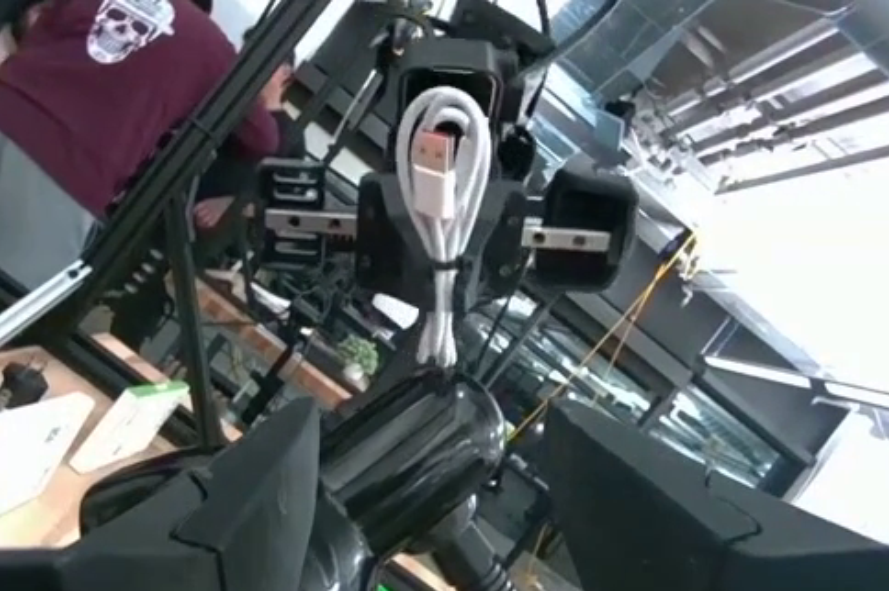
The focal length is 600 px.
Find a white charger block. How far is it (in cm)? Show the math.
Pixel: (146, 404)
Edge pixels: (90, 470), (166, 383)
Size in pixels = √((166 − 90)² + (470 − 383)²) = 116 px
Real size ≈ 10.0 cm
Depth = focal length × real size ÷ size in pixels = 600 × 10.0 ÷ 116 = 51.7 cm
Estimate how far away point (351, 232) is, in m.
0.284
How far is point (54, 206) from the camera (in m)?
1.497
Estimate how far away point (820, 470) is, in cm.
442.8
